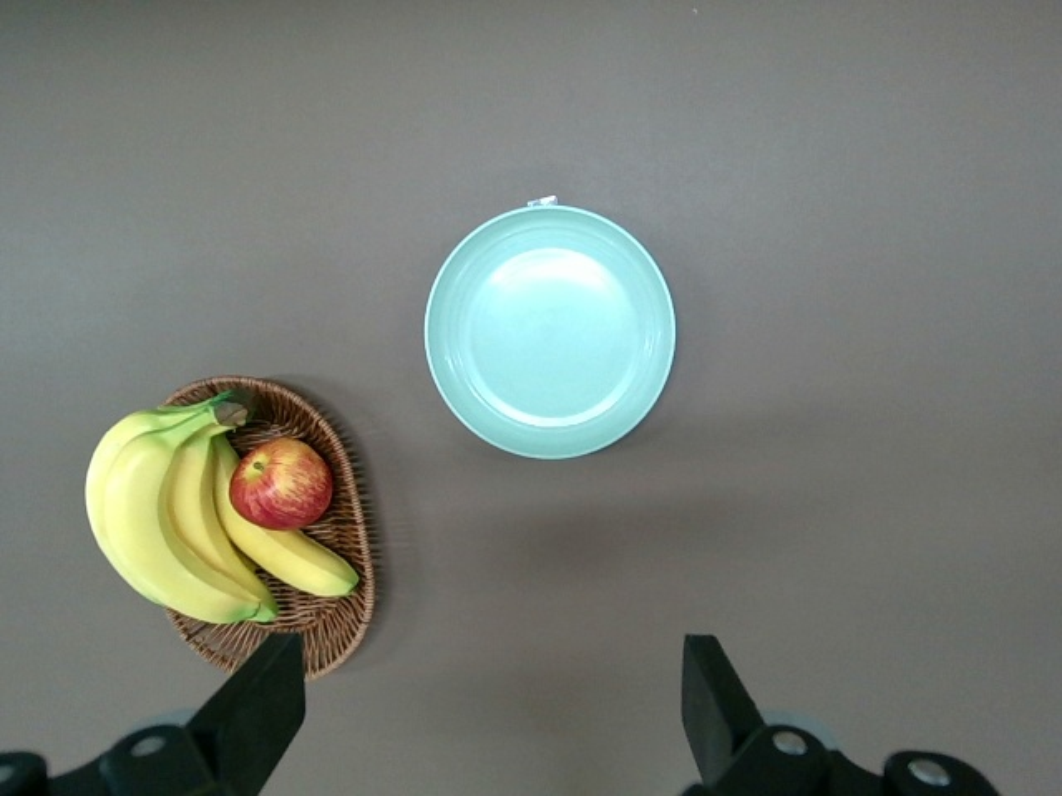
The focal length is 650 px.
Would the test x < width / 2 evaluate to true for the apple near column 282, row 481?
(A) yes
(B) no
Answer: (A) yes
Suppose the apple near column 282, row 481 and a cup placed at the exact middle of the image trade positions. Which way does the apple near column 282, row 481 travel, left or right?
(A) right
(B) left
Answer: (A) right
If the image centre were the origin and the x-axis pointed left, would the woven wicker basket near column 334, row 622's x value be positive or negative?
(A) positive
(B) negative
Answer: (A) positive
